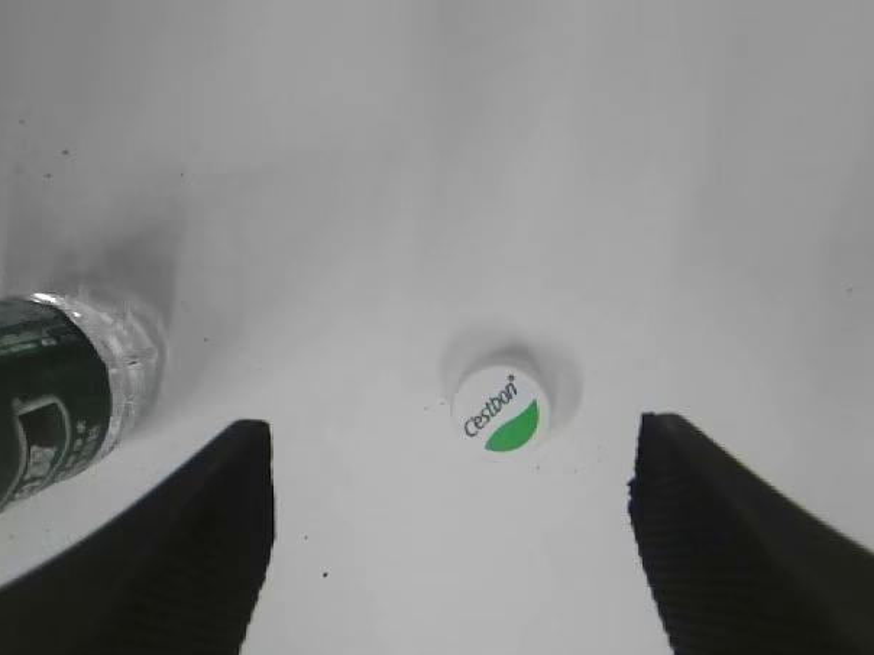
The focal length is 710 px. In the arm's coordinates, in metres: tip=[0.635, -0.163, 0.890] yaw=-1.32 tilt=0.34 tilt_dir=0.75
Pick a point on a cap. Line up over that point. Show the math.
Cap: at (501, 409)
Going straight down, the gripper lands at: (499, 368)
Gap right in the picture ≈ 0.001 m
Gap up in the picture ≈ -0.013 m
Picture right, in the arm's axes = (cos(yaw), sin(yaw)) = (cos(-1.32), sin(-1.32)) = (0.248, -0.969)
Picture up, in the arm's axes = (-sin(yaw), cos(yaw)) = (0.969, 0.248)
Move = gap right × picture right + gap up × picture up = 0.001 × (0.248, -0.969) + (-0.013) × (0.969, 0.248) = (-0.012, -0.004) m
New position = tip + move = (0.635, -0.163) + (-0.012, -0.004) = (0.623, -0.167) m
Length of the move = √((-0.012)² + (-0.004)²) = 0.013 m
Lined up before the move (within 0.02 m)? 0.013 < 0.02, so yes
